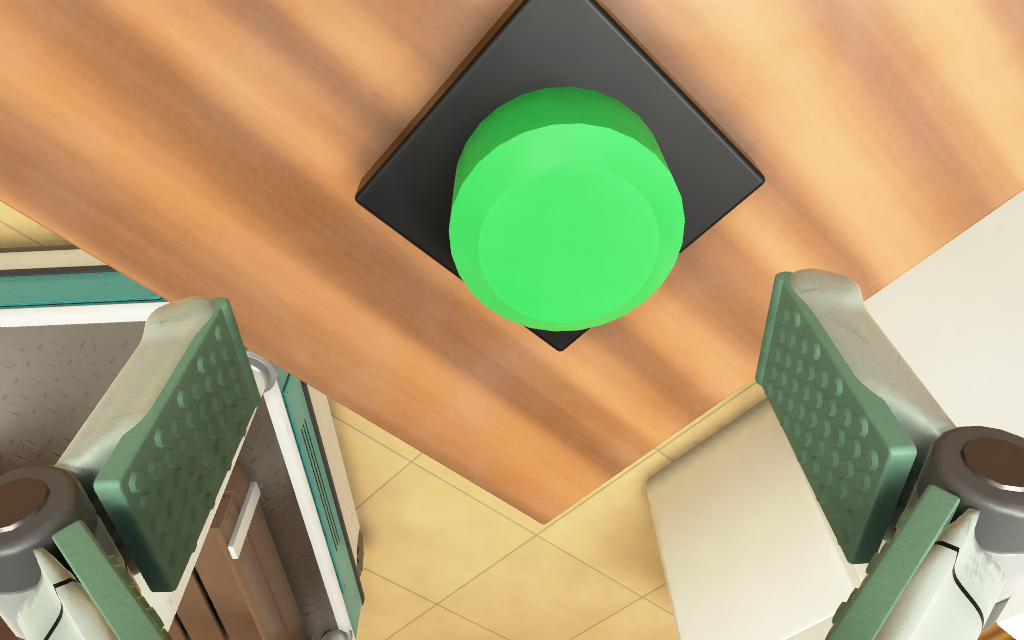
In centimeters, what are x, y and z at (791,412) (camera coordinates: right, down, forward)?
(4.8, 1.6, 12.5)

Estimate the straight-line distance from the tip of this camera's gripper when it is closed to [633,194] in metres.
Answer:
0.067

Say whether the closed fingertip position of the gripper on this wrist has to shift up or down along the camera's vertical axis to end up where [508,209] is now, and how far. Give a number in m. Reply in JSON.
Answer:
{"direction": "up", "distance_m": 0.031}

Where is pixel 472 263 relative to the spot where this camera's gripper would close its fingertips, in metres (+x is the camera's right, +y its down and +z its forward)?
(-0.009, -0.018, 0.060)

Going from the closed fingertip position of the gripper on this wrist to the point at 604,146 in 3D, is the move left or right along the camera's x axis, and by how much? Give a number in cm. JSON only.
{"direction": "right", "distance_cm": 2.4}

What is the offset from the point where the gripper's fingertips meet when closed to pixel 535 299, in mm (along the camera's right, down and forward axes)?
(8, -9, 65)

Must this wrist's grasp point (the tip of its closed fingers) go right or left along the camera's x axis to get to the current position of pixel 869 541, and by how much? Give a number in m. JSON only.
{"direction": "right", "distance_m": 0.052}

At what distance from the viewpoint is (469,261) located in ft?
0.647

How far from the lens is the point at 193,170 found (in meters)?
0.231

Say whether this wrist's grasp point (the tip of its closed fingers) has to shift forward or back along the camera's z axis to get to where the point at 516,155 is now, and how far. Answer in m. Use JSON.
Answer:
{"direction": "forward", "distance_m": 0.045}

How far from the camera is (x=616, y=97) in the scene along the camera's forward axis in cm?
20.4

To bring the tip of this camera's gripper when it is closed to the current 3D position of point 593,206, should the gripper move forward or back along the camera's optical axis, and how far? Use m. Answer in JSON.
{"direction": "forward", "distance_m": 0.049}

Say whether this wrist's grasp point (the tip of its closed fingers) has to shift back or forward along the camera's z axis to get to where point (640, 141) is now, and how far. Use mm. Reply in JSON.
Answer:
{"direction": "forward", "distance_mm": 48}

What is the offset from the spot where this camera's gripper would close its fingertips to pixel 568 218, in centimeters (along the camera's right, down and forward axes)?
(1.6, -2.9, 5.1)

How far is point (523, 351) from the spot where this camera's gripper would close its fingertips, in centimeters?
14.0

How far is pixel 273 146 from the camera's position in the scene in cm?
22.7

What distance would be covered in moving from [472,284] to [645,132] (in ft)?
0.206

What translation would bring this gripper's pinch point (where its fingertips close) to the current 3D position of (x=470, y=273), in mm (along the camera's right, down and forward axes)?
(-10, -16, 64)

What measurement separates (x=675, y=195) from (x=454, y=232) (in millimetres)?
59

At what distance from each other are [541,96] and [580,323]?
0.064 meters
